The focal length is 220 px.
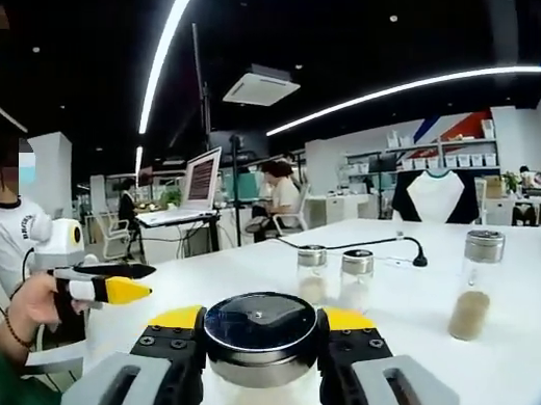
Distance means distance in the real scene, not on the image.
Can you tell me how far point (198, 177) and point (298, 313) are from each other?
0.883 meters

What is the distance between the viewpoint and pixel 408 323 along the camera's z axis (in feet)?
0.697

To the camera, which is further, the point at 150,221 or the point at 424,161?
the point at 424,161

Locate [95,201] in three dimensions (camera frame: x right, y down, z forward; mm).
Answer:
(-3840, -53, 3711)

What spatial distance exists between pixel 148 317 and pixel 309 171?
559.4cm

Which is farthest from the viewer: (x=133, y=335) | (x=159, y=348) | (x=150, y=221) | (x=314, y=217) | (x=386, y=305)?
(x=314, y=217)

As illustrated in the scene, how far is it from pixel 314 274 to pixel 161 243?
6.343ft

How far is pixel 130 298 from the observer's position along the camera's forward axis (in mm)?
180

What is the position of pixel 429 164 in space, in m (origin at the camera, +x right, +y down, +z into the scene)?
(3.401, -0.843, 3.770)

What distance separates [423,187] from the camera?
897 millimetres

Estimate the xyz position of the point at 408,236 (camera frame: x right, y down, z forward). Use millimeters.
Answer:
(475, 111, 643)

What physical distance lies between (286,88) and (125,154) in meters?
4.008

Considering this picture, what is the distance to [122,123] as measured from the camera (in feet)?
11.588

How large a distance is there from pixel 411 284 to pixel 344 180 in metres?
5.105

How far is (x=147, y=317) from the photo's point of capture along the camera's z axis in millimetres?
276

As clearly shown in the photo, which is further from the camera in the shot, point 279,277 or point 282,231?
point 282,231

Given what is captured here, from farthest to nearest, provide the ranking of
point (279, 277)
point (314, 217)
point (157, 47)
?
point (314, 217), point (157, 47), point (279, 277)

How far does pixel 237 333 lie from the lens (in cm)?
8.2

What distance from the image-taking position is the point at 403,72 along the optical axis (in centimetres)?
258.0

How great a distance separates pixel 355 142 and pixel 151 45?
15.555ft

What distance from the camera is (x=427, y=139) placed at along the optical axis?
3.890 metres

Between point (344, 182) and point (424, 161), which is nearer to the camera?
point (424, 161)

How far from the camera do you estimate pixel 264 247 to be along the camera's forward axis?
2.320 ft
